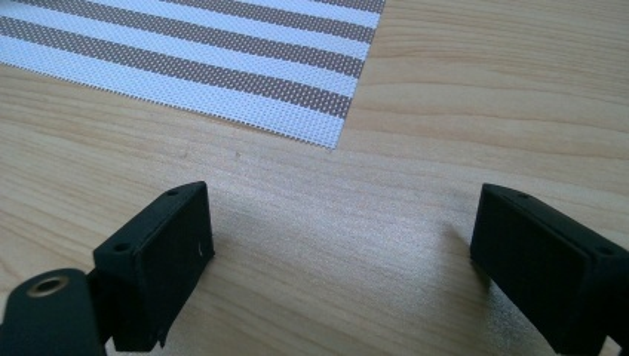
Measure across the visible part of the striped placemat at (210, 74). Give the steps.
Actual size ≈ 13.3 cm
Endpoints: (48, 74), (358, 74)
Apparent size = 358 - 48 = 310 px
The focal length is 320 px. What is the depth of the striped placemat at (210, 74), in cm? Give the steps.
Depth = focal length · actual size / apparent size = 320 · 13.3 / 310 = 13.7 cm
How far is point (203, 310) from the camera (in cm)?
9.3
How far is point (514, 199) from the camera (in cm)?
7.2
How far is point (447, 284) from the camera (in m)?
0.097
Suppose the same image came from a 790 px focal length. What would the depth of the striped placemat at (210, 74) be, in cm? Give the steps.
Depth = focal length · actual size / apparent size = 790 · 13.3 / 310 = 33.9 cm
